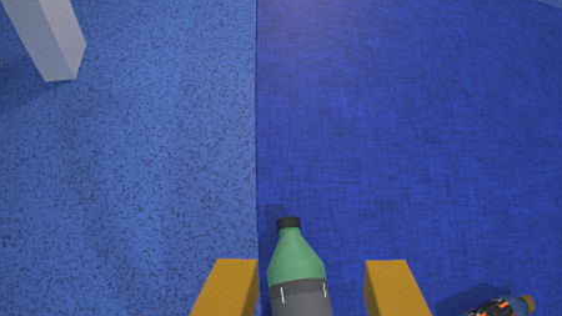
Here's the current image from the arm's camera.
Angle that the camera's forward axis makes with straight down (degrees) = 28
